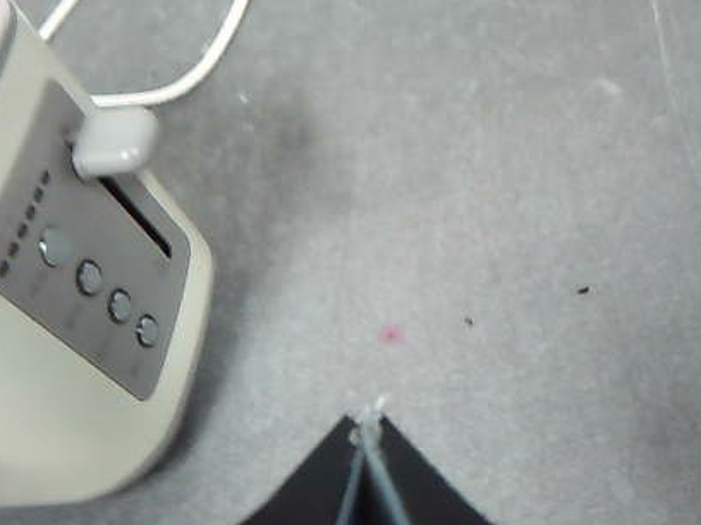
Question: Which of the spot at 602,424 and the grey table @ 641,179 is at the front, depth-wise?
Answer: The spot at 602,424

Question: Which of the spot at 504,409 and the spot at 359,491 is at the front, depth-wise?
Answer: The spot at 359,491

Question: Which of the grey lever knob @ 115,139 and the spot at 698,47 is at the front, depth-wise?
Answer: The grey lever knob @ 115,139

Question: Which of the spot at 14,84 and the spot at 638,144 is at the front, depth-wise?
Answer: The spot at 14,84

